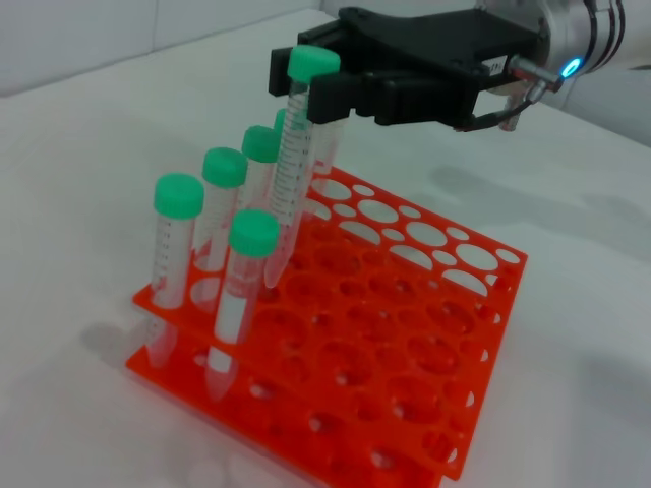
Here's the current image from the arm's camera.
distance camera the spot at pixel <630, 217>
Approximately 64.0 centimetres.
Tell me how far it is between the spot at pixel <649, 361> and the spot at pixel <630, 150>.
Approximately 43.6 centimetres.
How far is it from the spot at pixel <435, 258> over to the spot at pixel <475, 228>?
Approximately 16.9 centimetres.
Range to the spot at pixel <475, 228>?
Approximately 53.9 centimetres.
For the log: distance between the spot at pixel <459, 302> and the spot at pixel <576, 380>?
Approximately 11.2 centimetres.
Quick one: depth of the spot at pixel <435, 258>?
Approximately 38.5 centimetres.
